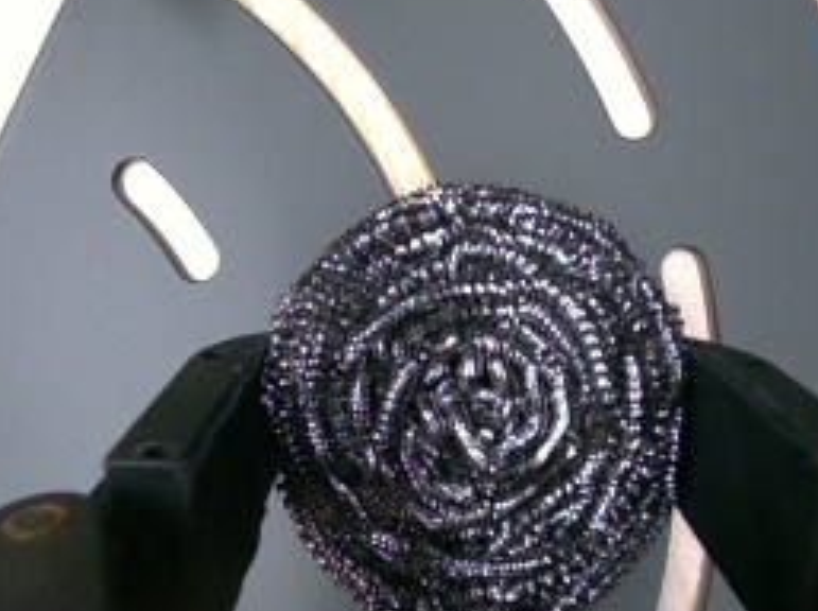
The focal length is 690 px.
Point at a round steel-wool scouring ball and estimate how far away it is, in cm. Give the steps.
Position in the image: (475, 370)
Edges: (272, 418), (679, 418)
Apparent size = 679 - 272 = 407 px
Physical size ≈ 4.7 cm
Depth = focal length × physical size / apparent size = 690 × 4.7 / 407 = 8.0 cm
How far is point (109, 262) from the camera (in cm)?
12.4
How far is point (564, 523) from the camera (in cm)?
7.5
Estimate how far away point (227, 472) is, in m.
0.074
